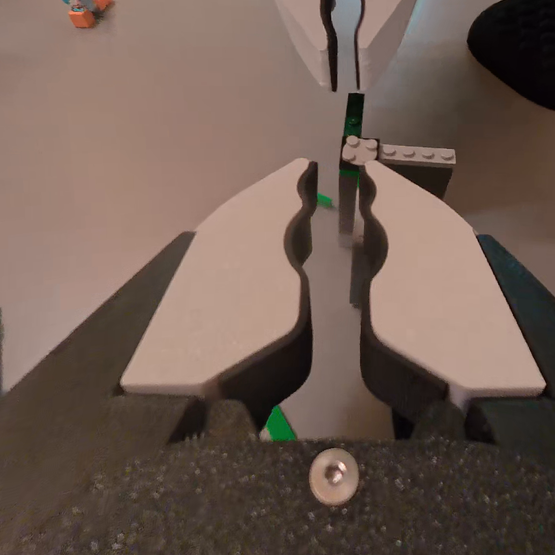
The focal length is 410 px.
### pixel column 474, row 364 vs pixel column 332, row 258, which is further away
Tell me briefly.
I'd go with pixel column 332, row 258.

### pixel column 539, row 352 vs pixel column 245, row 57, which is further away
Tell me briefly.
I'd go with pixel column 245, row 57.

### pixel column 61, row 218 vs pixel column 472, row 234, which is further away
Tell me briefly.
I'd go with pixel column 61, row 218.

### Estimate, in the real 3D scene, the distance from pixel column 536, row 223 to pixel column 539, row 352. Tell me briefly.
It's about 178 millimetres.

